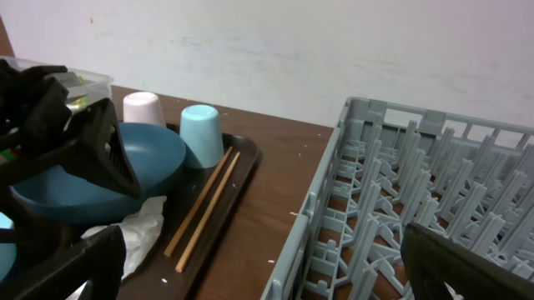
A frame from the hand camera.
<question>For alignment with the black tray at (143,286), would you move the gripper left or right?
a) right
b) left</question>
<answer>b)</answer>
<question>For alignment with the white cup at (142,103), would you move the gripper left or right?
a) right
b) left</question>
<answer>b)</answer>
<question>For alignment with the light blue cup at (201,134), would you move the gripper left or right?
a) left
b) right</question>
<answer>a)</answer>
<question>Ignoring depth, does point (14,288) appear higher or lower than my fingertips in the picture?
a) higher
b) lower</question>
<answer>b)</answer>
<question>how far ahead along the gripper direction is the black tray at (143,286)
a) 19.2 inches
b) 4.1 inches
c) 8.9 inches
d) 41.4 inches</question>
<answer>b)</answer>
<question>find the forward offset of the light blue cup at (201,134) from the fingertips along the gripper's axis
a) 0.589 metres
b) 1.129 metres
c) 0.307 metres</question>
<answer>c)</answer>
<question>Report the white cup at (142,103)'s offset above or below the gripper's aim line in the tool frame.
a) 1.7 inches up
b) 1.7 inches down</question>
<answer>b)</answer>
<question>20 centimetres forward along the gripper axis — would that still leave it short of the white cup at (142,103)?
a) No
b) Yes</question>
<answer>b)</answer>
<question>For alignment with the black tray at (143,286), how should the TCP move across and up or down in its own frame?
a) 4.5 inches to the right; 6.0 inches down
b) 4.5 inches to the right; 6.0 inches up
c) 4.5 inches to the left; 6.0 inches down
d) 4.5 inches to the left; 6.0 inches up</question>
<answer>c)</answer>
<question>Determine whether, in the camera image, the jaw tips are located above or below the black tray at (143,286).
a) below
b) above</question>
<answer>b)</answer>
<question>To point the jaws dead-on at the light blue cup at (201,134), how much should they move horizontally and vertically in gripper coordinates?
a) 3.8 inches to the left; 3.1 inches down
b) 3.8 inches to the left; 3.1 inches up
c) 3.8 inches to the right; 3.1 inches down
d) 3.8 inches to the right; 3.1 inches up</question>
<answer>a)</answer>
